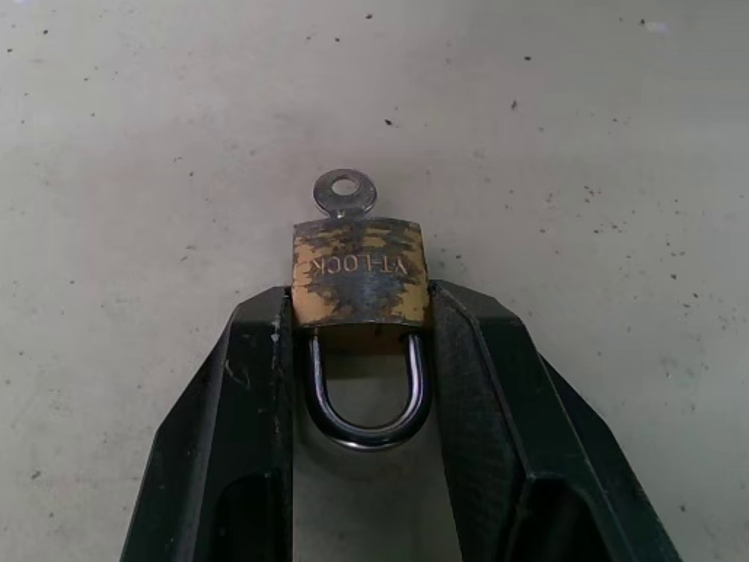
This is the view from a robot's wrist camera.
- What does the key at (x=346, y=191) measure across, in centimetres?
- roughly 1.2 cm
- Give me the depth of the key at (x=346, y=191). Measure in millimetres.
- roughly 108 mm
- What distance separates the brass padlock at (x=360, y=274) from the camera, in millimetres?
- roughly 92 mm
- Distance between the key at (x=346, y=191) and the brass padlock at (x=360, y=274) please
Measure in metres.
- roughly 0.023 m
